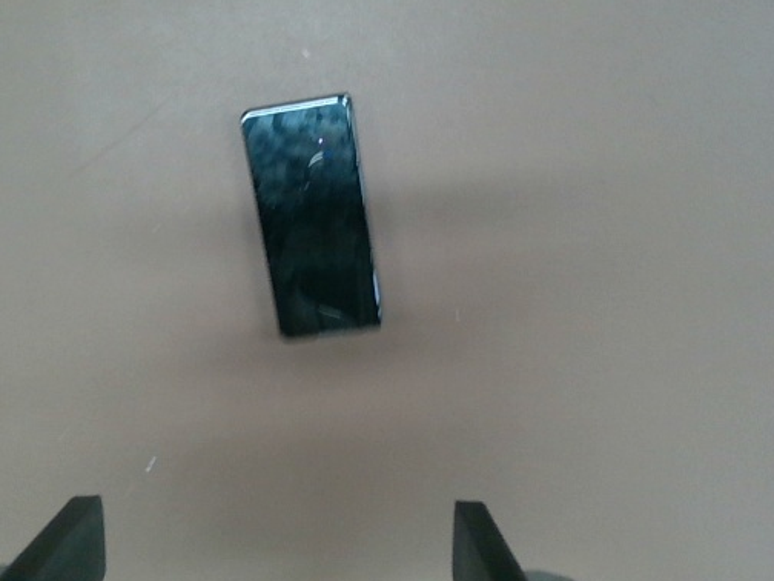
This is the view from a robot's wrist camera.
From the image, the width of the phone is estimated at 6.7 centimeters.
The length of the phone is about 15.1 centimeters.
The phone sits 38.1 centimeters from the camera.
